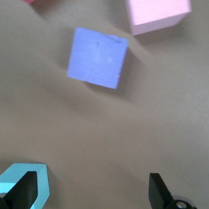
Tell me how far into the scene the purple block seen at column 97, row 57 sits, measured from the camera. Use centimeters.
22.4

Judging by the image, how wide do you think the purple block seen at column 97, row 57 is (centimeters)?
6.3

